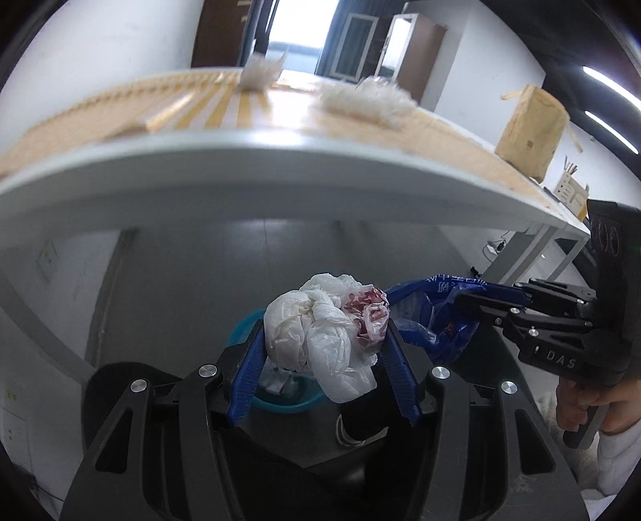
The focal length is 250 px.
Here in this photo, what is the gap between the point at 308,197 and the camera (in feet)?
0.491

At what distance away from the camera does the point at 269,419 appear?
0.602 meters

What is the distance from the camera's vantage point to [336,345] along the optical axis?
97 mm

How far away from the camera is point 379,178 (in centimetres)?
15.0

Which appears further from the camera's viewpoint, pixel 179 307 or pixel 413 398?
pixel 179 307

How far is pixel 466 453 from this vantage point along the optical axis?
0.039 meters

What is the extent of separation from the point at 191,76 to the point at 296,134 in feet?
1.980

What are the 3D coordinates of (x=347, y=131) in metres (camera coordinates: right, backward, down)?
(0.018, -0.167, -0.102)

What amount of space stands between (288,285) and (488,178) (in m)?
0.843

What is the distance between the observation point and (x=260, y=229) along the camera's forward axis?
1.174 m

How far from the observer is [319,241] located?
3.991 feet

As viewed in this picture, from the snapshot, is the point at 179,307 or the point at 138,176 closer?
the point at 138,176

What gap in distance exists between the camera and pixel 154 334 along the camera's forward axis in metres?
0.670

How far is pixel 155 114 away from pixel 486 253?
2.028 m

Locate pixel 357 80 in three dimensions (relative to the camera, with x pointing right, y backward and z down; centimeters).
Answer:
(45.5, -261.0, -249.6)

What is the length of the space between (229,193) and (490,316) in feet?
0.605

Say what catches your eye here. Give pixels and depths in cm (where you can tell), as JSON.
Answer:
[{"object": "brown paper bag", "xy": [528, 128]}, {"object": "yellow-striped cloth", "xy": [240, 104], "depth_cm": 17.7}, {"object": "pen holder", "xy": [568, 188]}, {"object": "teal bin", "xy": [280, 400], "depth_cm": 59.8}]

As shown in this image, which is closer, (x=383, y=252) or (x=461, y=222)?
(x=461, y=222)
